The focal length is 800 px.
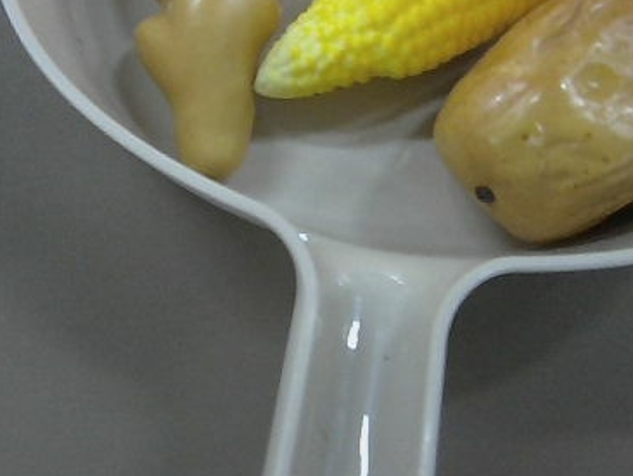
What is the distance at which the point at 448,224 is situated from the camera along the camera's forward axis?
22.6 centimetres

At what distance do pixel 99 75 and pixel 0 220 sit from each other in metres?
0.050

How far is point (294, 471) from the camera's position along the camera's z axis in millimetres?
143

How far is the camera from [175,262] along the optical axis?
0.732 ft

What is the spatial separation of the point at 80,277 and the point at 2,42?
0.073 m

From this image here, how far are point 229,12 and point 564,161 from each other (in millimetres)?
89

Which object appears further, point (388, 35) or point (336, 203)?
point (336, 203)

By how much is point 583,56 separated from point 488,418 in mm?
99

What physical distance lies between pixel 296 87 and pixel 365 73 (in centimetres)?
1.8

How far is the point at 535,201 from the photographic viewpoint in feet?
0.651

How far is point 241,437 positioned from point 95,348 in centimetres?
4.6

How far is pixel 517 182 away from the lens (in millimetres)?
196

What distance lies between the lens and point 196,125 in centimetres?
20.8

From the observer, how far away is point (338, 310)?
0.154 meters

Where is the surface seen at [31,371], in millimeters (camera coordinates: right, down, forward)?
(-78, 37, 216)

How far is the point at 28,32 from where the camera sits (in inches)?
7.24

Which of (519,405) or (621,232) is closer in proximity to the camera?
(621,232)

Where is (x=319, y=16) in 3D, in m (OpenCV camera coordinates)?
(0.001, -0.056, 0.203)

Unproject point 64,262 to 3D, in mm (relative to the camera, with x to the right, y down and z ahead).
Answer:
(-70, 7, 220)

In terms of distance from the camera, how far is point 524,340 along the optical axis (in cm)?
23.0
